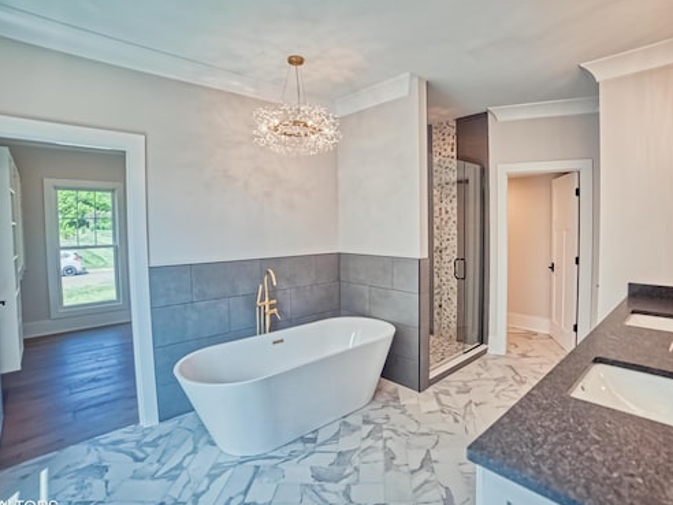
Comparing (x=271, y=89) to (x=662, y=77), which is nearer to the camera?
(x=662, y=77)

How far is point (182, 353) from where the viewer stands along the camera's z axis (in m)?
3.00

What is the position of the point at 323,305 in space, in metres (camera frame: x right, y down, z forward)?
(-0.11, 0.54, 3.78)

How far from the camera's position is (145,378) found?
2877mm

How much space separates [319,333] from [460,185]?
2.31 meters

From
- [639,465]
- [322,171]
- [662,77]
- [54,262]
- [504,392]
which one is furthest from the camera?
[54,262]

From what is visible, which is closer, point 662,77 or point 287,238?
point 662,77

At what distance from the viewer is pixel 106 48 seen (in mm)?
2538

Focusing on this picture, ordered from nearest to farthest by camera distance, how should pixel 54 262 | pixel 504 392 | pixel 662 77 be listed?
pixel 662 77 < pixel 504 392 < pixel 54 262

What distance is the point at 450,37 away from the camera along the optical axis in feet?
7.49

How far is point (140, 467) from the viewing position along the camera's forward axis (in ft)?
7.99

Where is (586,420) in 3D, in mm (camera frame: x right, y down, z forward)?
(712, 478, 978)

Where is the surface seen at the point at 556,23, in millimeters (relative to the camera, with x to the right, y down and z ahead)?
(1355, -1407, 2065)

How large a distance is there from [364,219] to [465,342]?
1.98 m

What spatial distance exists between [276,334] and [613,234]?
110 inches

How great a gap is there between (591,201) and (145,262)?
13.2 feet

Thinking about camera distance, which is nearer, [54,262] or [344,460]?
[344,460]

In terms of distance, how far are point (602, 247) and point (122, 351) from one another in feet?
16.9

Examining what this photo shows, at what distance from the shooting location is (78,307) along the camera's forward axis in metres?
5.66

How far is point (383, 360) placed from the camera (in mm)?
2978

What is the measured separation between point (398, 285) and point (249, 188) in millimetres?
1570

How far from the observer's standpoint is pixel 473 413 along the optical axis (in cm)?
279

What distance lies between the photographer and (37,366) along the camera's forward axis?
4206 mm
